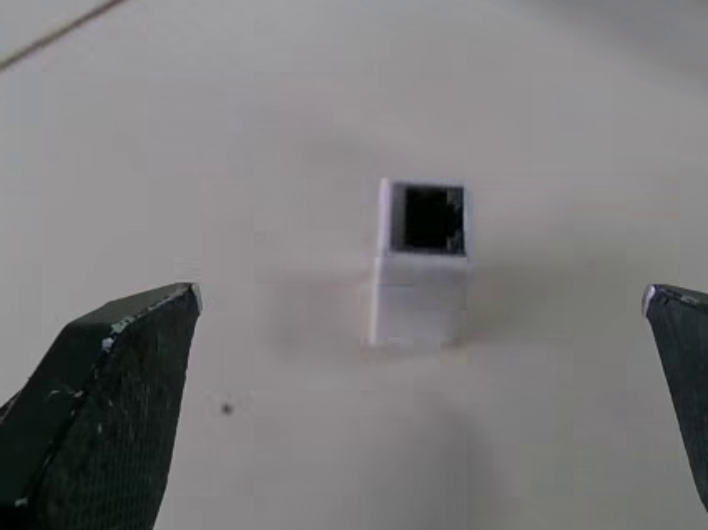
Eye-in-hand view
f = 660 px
narrower than 30 mm, the coupler seen at (422,265)? Return a boolean.
true
How far does the camera sit from the coupler seen at (422,265)?
approx. 119 mm
From end to end, how long is the coupler seen at (422,265)?
approx. 34 mm
